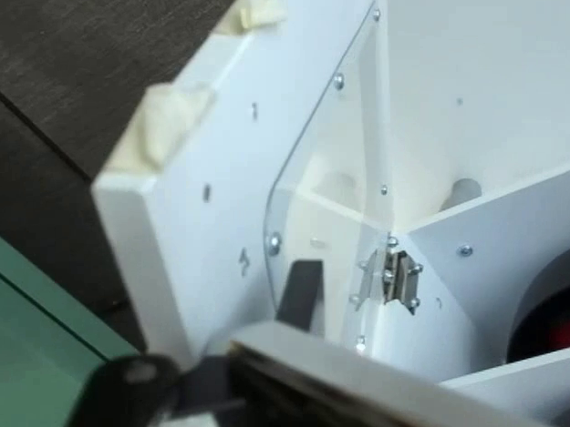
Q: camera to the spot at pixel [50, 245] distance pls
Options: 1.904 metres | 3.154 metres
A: 1.904 metres
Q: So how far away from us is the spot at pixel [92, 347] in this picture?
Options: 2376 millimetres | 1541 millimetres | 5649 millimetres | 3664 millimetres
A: 1541 millimetres
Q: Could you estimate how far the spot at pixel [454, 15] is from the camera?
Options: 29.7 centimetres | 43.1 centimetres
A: 43.1 centimetres
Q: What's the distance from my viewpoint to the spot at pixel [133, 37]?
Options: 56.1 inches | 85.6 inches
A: 56.1 inches
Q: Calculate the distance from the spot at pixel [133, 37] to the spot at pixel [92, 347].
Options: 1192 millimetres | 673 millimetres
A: 673 millimetres
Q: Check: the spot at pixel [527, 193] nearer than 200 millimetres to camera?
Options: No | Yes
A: No
